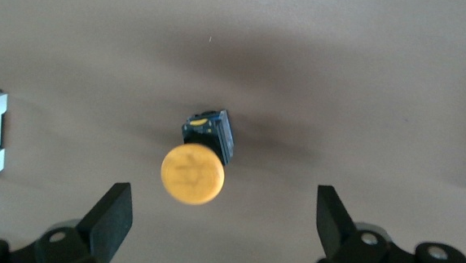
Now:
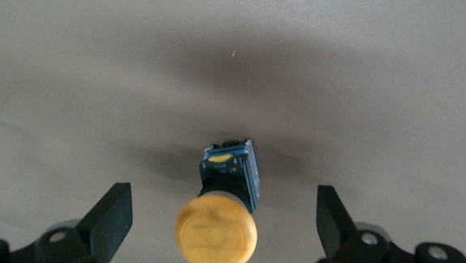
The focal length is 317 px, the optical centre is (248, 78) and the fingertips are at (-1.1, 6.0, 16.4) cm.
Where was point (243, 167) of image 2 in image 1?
[216, 128]
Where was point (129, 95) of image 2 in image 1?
[125, 75]
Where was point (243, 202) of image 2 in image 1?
[215, 152]
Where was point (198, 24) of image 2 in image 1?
[181, 15]
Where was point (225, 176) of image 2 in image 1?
[202, 135]
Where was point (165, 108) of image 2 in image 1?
[155, 85]
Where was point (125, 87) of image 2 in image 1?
[121, 68]
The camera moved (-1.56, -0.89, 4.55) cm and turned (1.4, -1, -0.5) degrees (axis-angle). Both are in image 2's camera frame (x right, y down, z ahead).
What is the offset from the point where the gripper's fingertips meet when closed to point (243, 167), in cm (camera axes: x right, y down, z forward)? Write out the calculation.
Same point in image 1: (216, 128)
Lens distortion: small
With the camera's turn undone = (216, 128) rotated by (-1.4, 1, 0.5) degrees = (221, 136)
Parallax in y = 136 - 167 = -31 px
Pixels from centre = 136 - 78 = 58 px
Depth = (focal length * move down - pixels from centre * move ahead) / parallax = (317 * (-0.89) - 58 * 4.55) / (-31) = (-282.13 - 263.9) / (-31) = -546.03 / (-31) = 17.6 cm
Right of the camera = (x - centre x) * depth / focal length = (243 - 248) * 17.6 / 317 = -0.3 cm
Down from the camera = (y - centre y) * depth / focal length = (167 - 78) * 17.6 / 317 = 4.9 cm
From the fingertips = (right, down, depth) - fingertips = (-0.3, 4.9, 17.6) - (-1.1, 6.0, 16.4) = (0.8, -1.1, 1.2) cm
If I closed now, would that point be between the fingertips? maybe
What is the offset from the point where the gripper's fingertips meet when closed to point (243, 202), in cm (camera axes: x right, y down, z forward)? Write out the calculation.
Same point in image 1: (215, 152)
Lens distortion: small
With the camera's turn undone = (215, 152) rotated by (-1.4, 1, 0.5) degrees = (220, 160)
Parallax in y = 160 - 202 = -42 px
Pixels from centre = 160 - 78 = 82 px
Depth = (focal length * move down - pixels from centre * move ahead) / parallax = (317 * (-0.89) - 82 * 4.55) / (-42) = (-282.13 - 373.1) / (-42) = -655.23 / (-42) = 15.6 cm
Right of the camera = (x - centre x) * depth / focal length = (243 - 248) * 15.6 / 317 = -0.2 cm
Down from the camera = (y - centre y) * depth / focal length = (202 - 78) * 15.6 / 317 = 6.1 cm
From the fingertips = (right, down, depth) - fingertips = (-0.2, 6.1, 15.6) - (-1.1, 6.0, 16.4) = (0.9, 0.1, -0.8) cm
If I closed now, would that point be between the fingertips? yes
